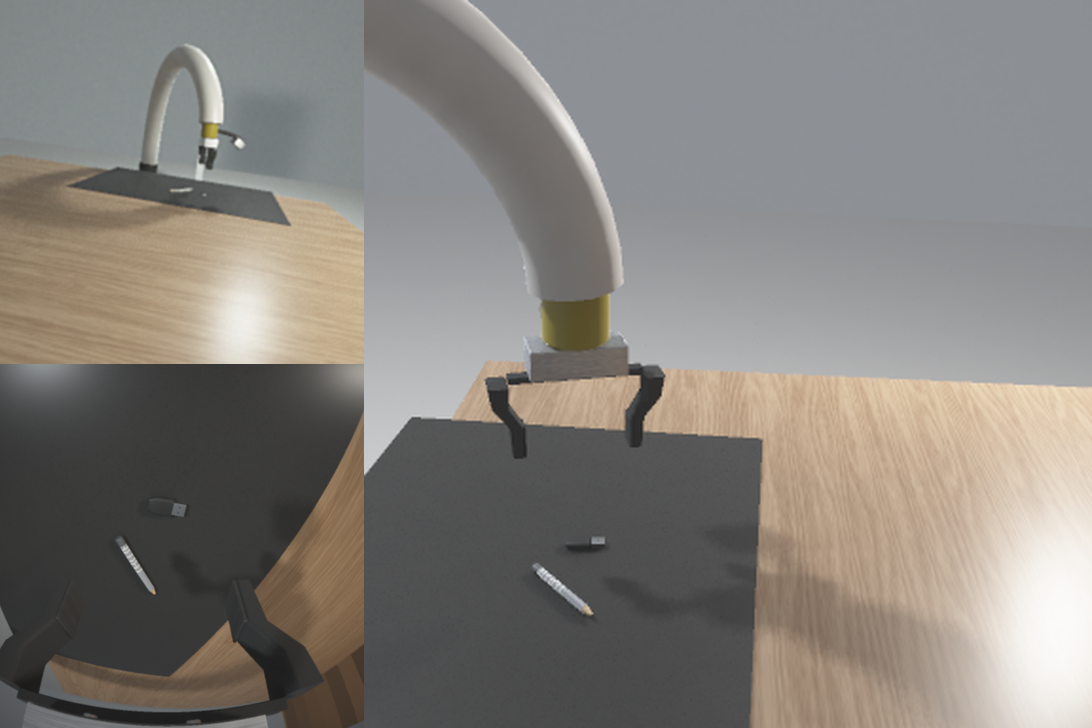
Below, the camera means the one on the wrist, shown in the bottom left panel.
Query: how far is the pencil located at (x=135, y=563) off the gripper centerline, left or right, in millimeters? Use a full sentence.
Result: The sideways correction needed to align the end effector with the pencil located at (x=135, y=563) is 28 millimeters to the left.
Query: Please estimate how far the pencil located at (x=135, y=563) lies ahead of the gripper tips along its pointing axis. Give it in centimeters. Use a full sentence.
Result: The forward offset of the pencil located at (x=135, y=563) from the gripper's fingertips along the gripper's pointing direction is 9.1 centimeters.
